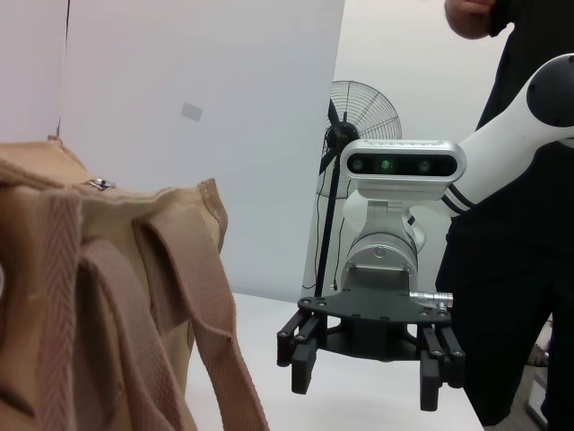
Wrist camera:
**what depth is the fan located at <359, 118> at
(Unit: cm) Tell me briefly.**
Along the camera's viewing axis, the fan located at <359, 118> is 240.7 centimeters out.

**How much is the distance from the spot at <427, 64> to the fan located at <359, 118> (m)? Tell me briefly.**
The straight-line distance between the spot at <427, 64> and the fan located at <359, 118> is 0.356 meters.

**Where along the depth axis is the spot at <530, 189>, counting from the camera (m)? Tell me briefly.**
The spot at <530, 189> is at a depth of 0.862 meters.

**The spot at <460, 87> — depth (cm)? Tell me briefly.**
The estimated depth of the spot at <460, 87> from the camera is 233.1 centimeters.

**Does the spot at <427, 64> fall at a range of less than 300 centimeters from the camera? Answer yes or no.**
Yes.

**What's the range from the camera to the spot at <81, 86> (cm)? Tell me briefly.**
The z-distance from the camera to the spot at <81, 86> is 83.3 centimeters.

